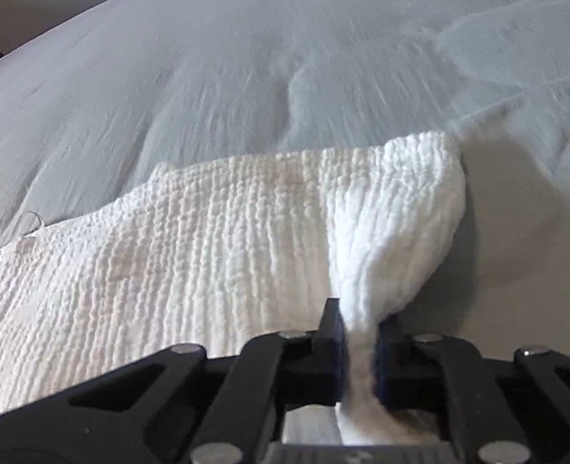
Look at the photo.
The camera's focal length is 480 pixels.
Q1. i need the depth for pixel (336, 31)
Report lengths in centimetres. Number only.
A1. 37.5

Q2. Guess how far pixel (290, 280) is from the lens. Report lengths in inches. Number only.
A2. 6.6

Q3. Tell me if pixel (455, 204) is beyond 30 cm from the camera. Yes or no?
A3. No

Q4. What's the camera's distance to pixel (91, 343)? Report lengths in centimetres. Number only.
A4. 19.6

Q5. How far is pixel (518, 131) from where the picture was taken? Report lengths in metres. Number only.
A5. 0.216

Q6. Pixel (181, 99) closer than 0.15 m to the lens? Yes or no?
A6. No

